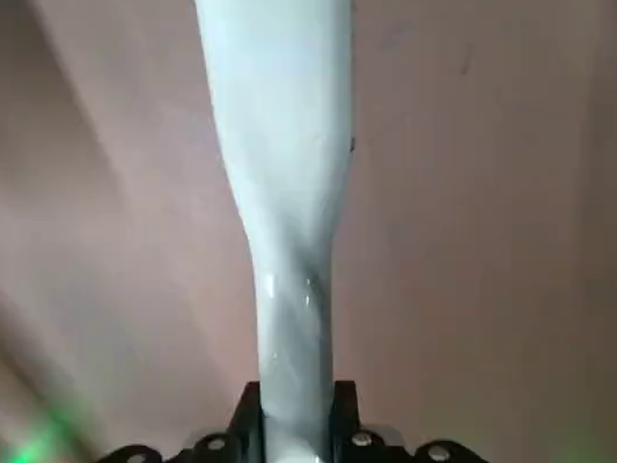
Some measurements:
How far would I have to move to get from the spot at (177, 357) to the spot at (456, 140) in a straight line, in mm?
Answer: Straight line: 419 mm.
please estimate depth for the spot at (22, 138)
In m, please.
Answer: Around 0.45 m.
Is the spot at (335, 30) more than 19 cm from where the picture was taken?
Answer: no
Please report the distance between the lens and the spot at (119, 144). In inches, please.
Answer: I'd say 17 in.
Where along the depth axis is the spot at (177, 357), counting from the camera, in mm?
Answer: Roughly 559 mm from the viewpoint.
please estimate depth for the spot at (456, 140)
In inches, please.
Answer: Somewhere near 13 in.
